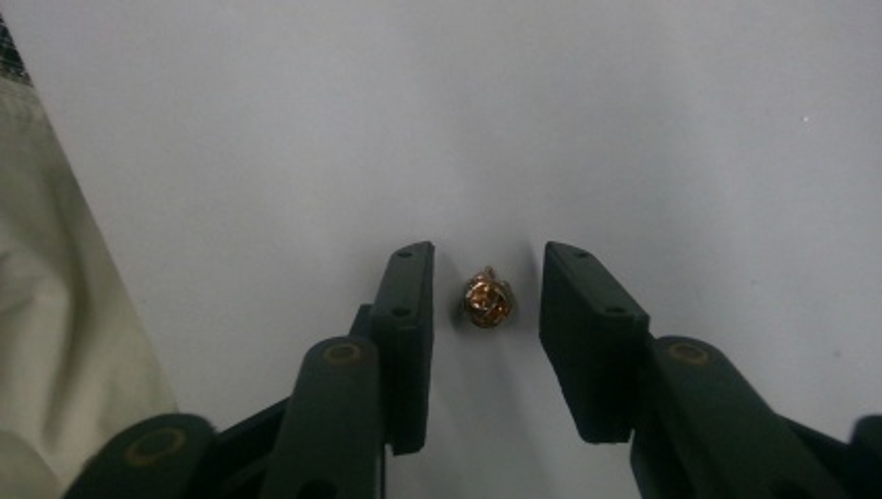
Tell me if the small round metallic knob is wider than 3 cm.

no

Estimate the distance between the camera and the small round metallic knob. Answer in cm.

10.9

